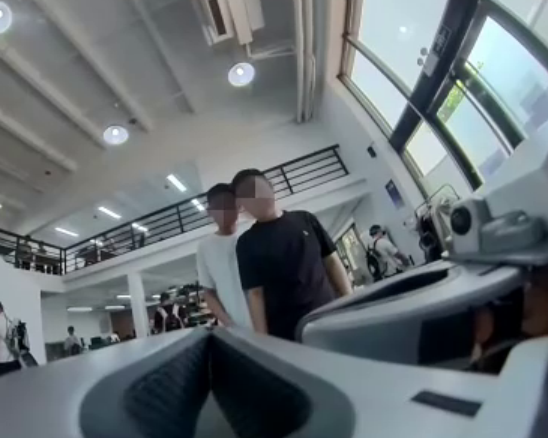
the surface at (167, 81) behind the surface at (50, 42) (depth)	1.98 meters
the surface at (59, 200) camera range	4.53 meters
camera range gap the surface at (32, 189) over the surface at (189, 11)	1.13 meters
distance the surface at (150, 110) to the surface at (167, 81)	0.85 meters
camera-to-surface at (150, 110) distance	4.47 meters
